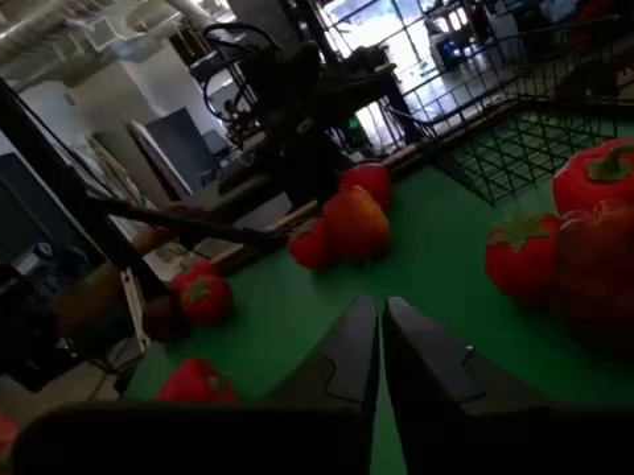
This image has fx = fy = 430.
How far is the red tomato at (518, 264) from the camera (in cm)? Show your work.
Actual span ≈ 5.9 cm
Endpoints: (515, 298), (524, 217)
Span in pixels = √((524 - 515)² + (298 - 217)²) = 81 px
Distance from the camera = focal length · actual span / span in pixels = 430 · 5.9 / 81 = 31.3 cm
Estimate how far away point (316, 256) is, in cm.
55.8
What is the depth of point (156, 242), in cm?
78.0
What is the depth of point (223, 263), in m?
0.814
